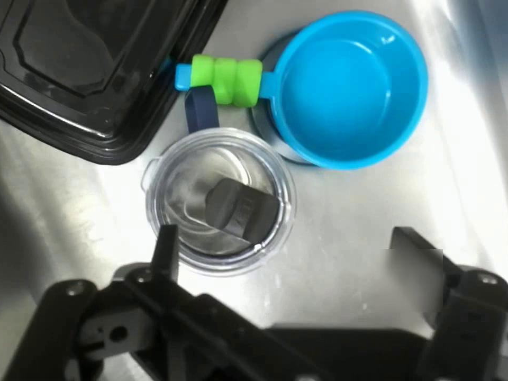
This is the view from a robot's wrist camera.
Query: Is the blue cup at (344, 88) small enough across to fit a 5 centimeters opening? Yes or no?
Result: no
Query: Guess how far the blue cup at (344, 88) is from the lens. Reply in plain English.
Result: The range from the camera to the blue cup at (344, 88) is 33.2 centimeters.
